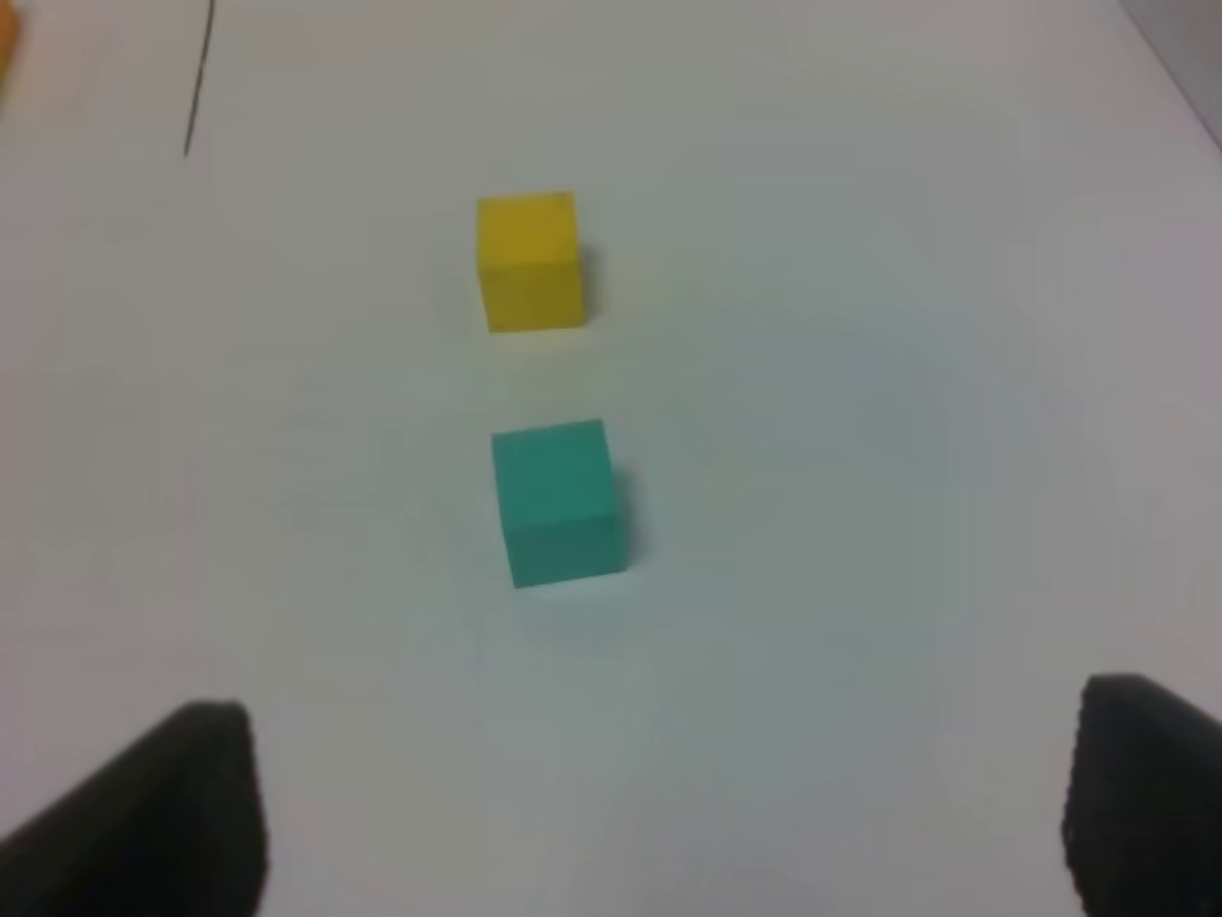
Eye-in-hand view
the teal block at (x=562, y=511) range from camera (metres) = 0.382
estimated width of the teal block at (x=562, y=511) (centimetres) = 3.8
